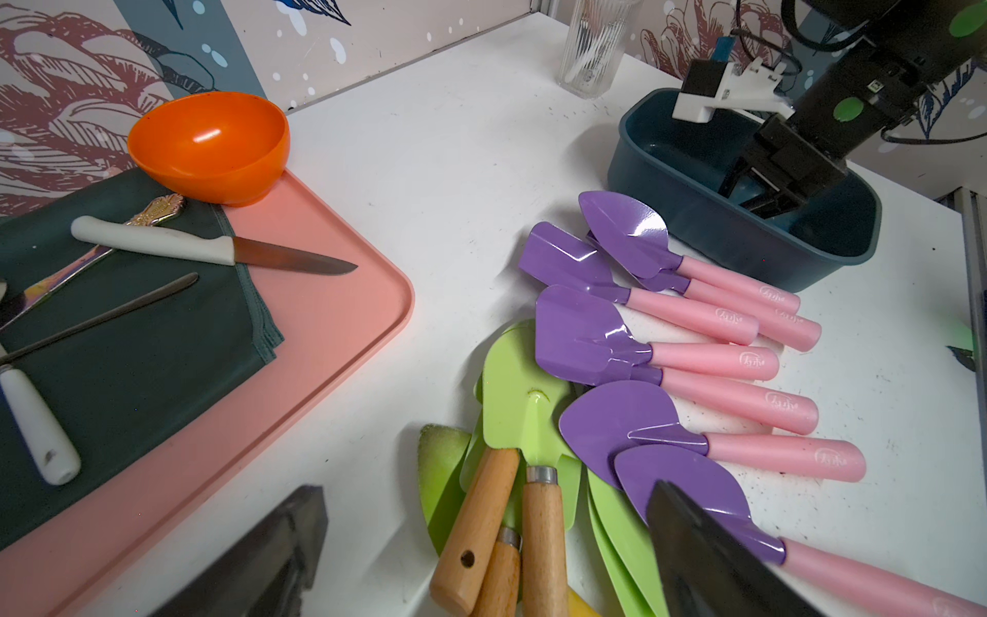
Input: If the camera wanted to lean toward the pink tray at pixel 337,315, which way would it lean, left or right?
Output: left
Input: Which way should the camera pan to push the knife at pixel 152,240 further from the centre of the view, left or right?
Output: right
Input: After swapping the positions of the purple shovel at pixel 587,350 and the knife at pixel 152,240 in an editor, which side of the knife at pixel 152,240 is the purple shovel at pixel 587,350 on, left or right?
Output: left
Input: Of two statements, 'the pink tray at pixel 337,315 is left of the centre' and 'the pink tray at pixel 337,315 is right of the centre', which is false, the first or the second?
Output: the second
Input: Rejecting the object shown lower in the frame, which of the purple shovel at pixel 587,350 or the knife at pixel 152,240 would be chosen?
Output: the knife
